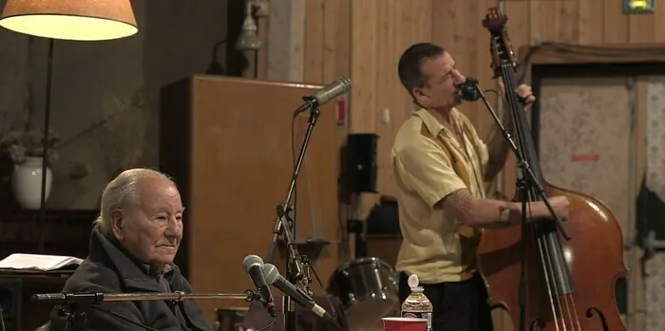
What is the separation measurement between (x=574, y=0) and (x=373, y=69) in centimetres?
129

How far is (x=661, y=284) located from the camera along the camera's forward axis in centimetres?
1159

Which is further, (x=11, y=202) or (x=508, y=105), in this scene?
(x=11, y=202)

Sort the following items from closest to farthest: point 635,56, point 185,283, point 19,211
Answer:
point 185,283, point 19,211, point 635,56

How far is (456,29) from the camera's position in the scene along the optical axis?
12.1m

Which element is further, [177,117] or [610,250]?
[177,117]

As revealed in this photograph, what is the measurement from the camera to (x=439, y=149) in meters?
6.66

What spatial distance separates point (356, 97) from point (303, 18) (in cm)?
57

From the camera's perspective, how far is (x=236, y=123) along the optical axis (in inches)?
396

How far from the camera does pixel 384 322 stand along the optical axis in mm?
4613

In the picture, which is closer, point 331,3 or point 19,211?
point 19,211

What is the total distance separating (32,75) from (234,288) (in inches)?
58.6

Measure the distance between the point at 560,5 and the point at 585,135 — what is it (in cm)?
80

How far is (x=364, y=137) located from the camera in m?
11.1

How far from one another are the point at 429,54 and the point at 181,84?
3.37 metres

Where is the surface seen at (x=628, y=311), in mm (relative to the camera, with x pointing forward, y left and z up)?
(11586, -1749, -862)

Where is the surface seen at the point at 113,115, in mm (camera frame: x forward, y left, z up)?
(10484, 1171, 267)

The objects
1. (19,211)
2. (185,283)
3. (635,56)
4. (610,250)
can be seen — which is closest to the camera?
(185,283)

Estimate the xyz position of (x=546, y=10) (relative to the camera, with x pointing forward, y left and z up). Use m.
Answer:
(11.87, -1.30, 0.94)

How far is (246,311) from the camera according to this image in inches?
341

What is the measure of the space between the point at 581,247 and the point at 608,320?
34cm

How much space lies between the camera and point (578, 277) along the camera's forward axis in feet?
21.4

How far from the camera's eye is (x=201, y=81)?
9922 millimetres
